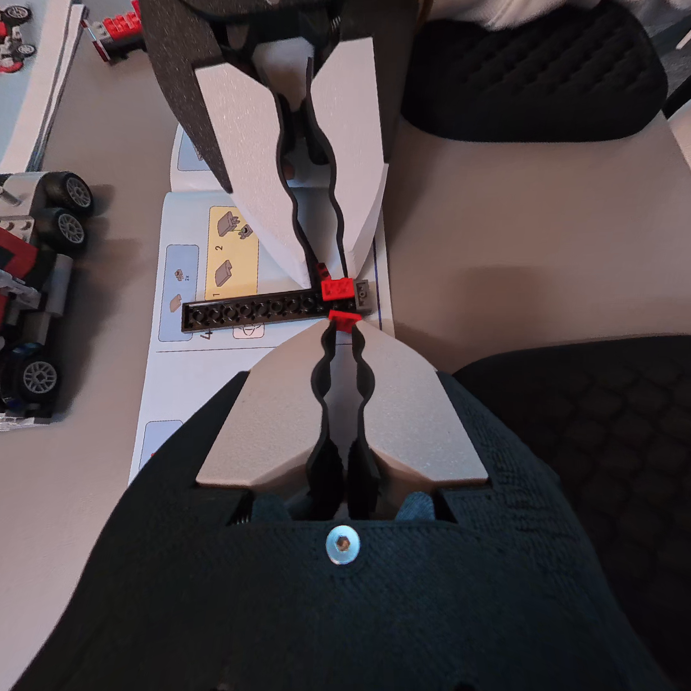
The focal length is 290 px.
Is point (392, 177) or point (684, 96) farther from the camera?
point (684, 96)

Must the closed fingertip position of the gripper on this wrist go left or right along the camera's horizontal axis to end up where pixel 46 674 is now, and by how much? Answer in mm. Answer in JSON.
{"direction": "left", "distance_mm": 40}

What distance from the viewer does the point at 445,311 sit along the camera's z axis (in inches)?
6.28

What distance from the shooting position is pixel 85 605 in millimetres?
46

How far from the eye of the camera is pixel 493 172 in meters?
0.188

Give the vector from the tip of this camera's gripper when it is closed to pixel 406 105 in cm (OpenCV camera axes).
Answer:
(4.1, -15.1, 5.1)

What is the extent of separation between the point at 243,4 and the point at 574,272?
0.643 feet

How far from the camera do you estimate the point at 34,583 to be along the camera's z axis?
0.119 m

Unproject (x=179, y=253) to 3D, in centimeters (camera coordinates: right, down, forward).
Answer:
(-9.4, -5.2, 16.4)

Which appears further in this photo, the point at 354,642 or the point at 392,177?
the point at 392,177

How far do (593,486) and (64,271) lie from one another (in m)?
0.264

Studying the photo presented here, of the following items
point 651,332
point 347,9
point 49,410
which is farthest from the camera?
point 651,332

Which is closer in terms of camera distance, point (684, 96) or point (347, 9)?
point (347, 9)

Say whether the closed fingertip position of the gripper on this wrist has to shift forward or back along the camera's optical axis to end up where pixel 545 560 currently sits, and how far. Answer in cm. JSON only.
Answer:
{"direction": "back", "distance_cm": 9.3}

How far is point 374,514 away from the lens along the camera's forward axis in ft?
0.422

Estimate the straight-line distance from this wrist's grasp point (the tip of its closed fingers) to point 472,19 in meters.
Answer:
0.231

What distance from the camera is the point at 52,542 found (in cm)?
12.3

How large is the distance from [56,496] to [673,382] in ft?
0.918

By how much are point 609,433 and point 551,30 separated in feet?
0.875

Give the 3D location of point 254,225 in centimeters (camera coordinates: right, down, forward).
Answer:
(-4.1, -5.5, 13.2)

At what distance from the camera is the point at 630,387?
0.129m

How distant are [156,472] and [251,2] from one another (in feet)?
0.485

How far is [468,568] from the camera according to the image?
0.047 m

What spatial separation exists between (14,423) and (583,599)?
7.71 inches

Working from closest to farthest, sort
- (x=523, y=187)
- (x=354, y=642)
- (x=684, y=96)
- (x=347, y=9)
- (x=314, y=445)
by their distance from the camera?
(x=354, y=642) → (x=314, y=445) → (x=347, y=9) → (x=523, y=187) → (x=684, y=96)

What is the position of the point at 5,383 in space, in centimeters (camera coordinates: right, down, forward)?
(-14.0, 1.6, 11.9)

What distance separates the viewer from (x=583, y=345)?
14.2 centimetres
